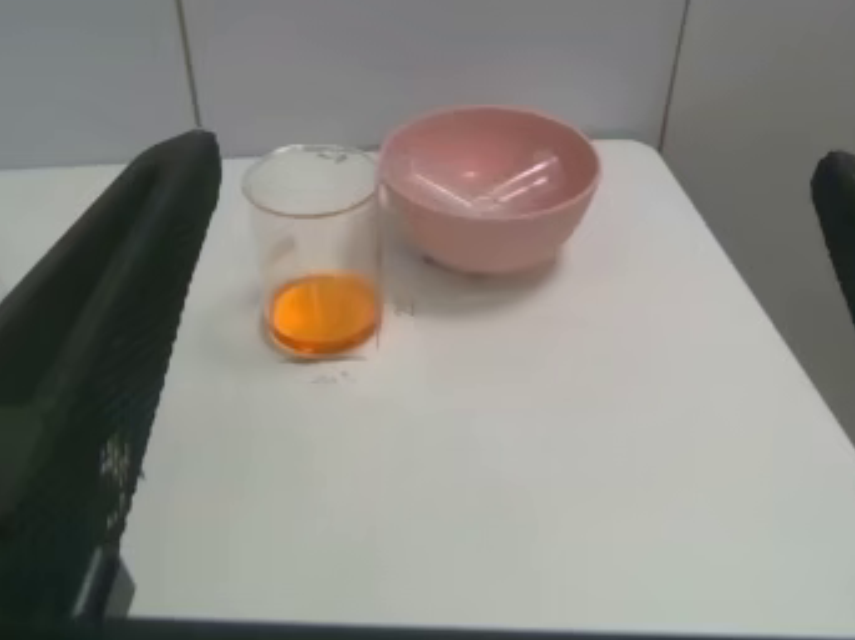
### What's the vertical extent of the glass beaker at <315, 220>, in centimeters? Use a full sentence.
As it sits, the glass beaker at <315, 220> is 10.4 cm tall.

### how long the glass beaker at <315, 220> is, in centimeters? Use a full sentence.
The overall length of the glass beaker at <315, 220> works out to 12.7 cm.

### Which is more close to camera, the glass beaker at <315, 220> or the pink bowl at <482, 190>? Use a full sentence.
Out of the glass beaker at <315, 220> and the pink bowl at <482, 190>, closest to the camera is the glass beaker.

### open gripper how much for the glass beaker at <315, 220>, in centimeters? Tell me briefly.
Width-wise, the glass beaker at <315, 220> comes in at 6.7 cm.

